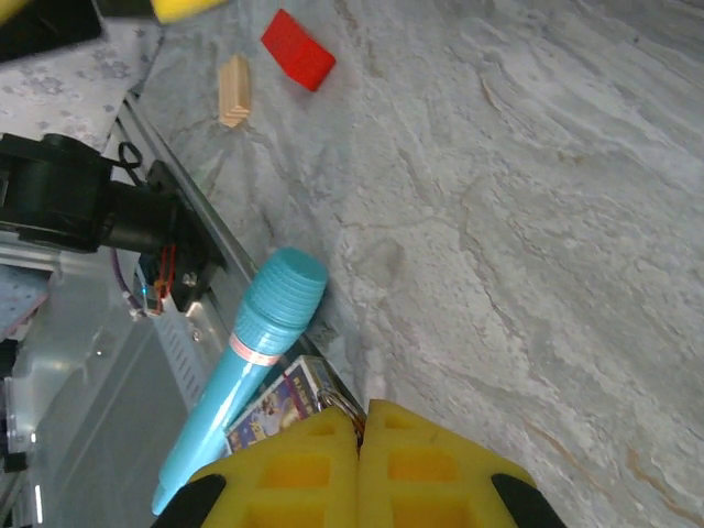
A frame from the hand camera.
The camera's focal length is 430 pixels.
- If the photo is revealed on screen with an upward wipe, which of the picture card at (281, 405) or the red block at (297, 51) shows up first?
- the picture card
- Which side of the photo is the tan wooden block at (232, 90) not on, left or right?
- right
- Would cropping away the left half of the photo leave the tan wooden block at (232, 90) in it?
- no
